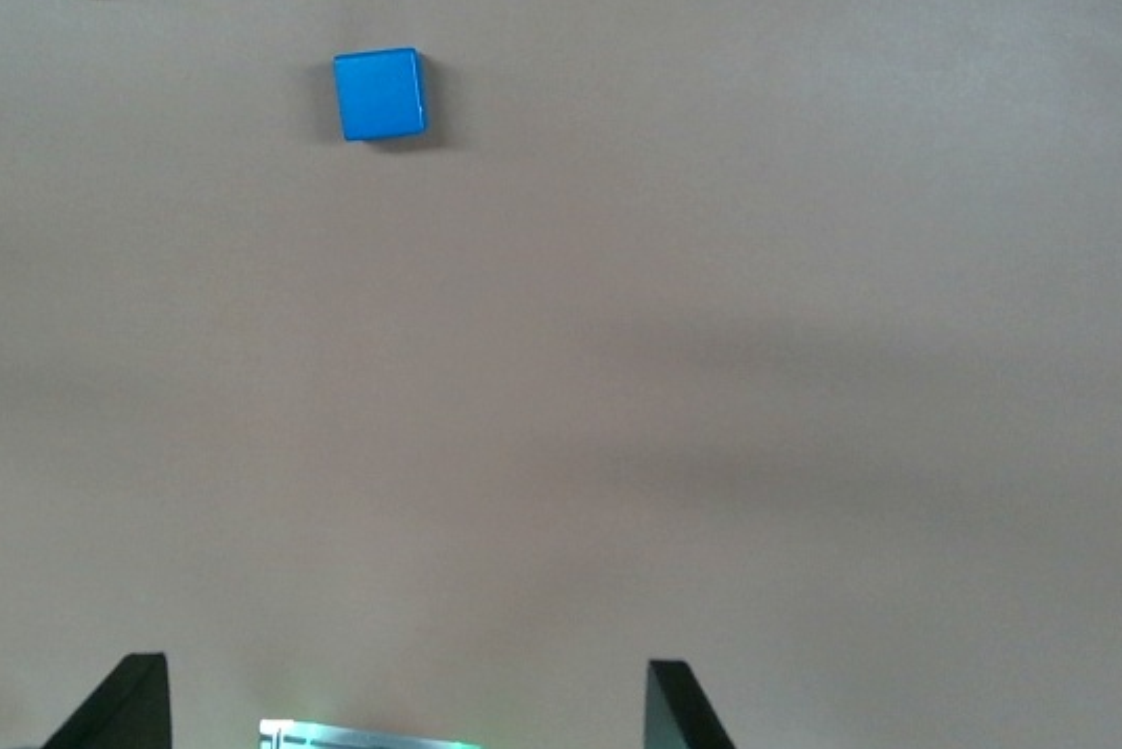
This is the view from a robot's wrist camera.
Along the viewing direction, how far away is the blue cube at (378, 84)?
48.5 cm
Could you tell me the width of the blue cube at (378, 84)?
5.1 cm
